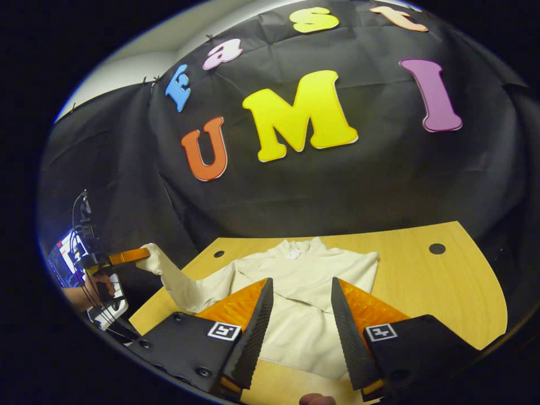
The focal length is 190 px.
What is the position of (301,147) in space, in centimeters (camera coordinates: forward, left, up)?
(56.2, -9.7, 20.7)

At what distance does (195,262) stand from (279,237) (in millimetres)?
427

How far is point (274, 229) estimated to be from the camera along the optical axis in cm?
77.1

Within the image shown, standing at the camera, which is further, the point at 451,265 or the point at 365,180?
the point at 365,180

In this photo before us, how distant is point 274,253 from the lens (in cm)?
64.0

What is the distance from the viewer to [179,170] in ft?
2.981

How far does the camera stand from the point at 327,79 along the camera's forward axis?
42.0cm

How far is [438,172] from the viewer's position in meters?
0.370

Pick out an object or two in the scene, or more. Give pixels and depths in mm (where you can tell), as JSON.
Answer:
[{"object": "sleeve", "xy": [184, 284]}, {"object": "wooden counter", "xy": [443, 292], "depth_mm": 199}, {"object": "garment", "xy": [302, 292], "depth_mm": 375}]

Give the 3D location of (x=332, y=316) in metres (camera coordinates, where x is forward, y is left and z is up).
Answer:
(0.287, -0.116, -0.270)

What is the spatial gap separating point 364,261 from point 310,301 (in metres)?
0.192

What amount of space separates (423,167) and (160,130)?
130.2cm

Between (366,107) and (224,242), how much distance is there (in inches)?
35.29

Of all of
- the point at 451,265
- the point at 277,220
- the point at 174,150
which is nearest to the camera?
the point at 451,265

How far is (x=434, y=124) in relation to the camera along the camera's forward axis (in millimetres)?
317

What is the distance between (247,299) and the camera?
0.109 metres

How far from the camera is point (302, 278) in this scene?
1.482ft

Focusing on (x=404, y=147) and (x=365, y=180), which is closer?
(x=404, y=147)
